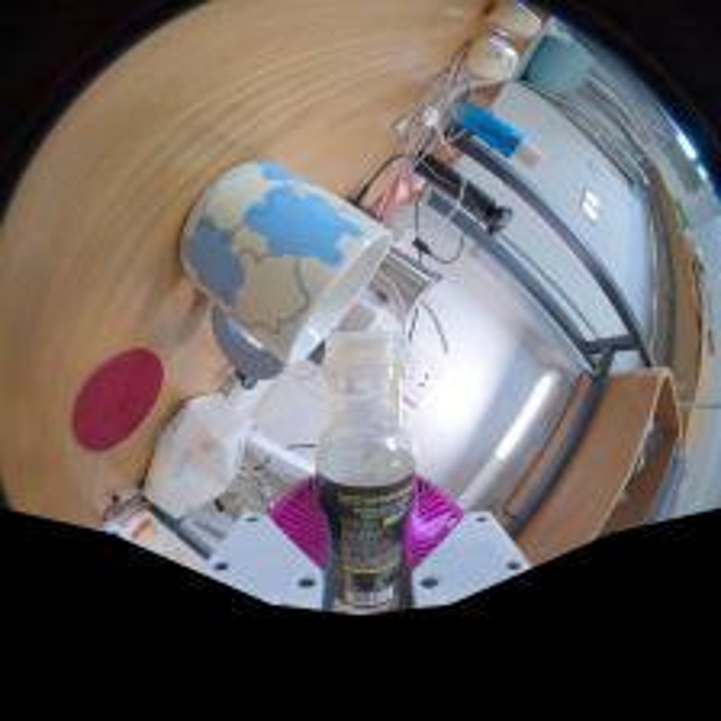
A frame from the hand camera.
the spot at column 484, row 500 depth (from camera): 48.0 centimetres
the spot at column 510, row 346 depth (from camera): 51.3 centimetres
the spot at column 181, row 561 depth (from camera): 21.7 centimetres
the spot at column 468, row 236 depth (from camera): 49.9 centimetres
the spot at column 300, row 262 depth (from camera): 9.4 centimetres
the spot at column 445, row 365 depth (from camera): 49.6 centimetres
